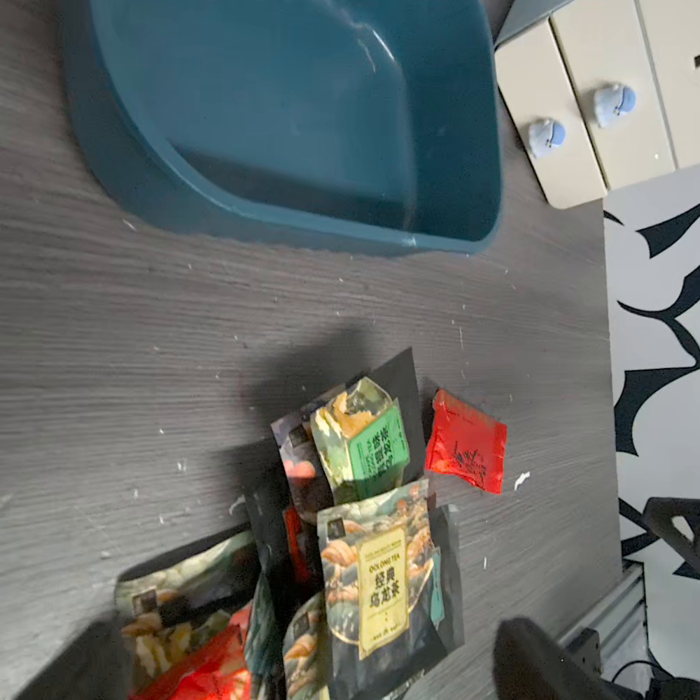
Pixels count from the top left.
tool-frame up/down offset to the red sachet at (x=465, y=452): down: 108 mm
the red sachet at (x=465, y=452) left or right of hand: right
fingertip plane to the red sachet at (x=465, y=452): 225 mm
